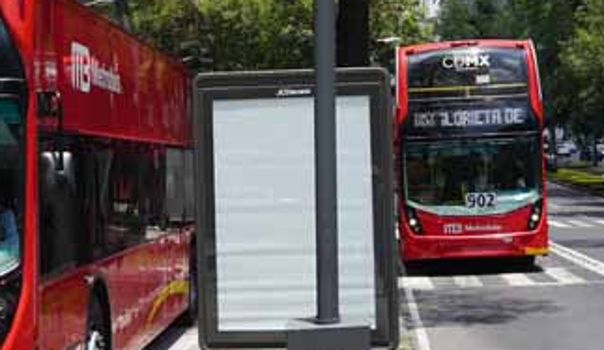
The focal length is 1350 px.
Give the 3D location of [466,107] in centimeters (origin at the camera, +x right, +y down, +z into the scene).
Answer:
(296, -122, 2466)

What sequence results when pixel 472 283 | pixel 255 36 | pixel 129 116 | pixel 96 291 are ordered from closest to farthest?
pixel 96 291 → pixel 129 116 → pixel 472 283 → pixel 255 36

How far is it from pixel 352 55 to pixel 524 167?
6907 millimetres

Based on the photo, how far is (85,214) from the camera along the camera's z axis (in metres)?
10.1

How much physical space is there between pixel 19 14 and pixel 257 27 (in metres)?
37.4

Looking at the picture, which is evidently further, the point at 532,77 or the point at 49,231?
the point at 532,77

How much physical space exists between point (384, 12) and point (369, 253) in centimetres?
2588

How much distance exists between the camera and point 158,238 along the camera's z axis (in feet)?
46.5

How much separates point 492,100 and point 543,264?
507 centimetres

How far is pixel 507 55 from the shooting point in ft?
81.4

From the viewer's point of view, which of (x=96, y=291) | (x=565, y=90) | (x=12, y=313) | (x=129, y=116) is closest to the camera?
(x=12, y=313)

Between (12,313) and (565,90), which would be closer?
(12,313)

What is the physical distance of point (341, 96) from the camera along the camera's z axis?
952cm

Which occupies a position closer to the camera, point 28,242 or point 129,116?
point 28,242

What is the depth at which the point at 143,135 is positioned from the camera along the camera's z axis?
43.5 ft

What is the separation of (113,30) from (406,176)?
1380 centimetres

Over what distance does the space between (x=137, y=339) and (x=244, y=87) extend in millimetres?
4087

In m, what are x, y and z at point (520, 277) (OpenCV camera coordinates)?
(4.01, 1.89, 25.40)

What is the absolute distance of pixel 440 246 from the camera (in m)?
24.9

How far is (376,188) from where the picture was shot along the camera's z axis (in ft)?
30.7

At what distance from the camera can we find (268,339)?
31.5ft

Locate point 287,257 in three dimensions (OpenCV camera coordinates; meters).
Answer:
(-0.11, 0.59, 9.70)

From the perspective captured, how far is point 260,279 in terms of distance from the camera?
9.67m
